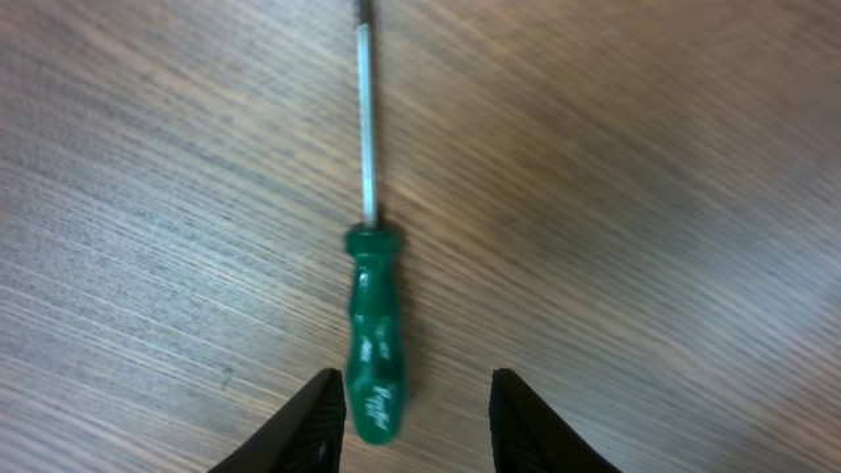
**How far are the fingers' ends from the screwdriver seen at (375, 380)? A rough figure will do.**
4 centimeters

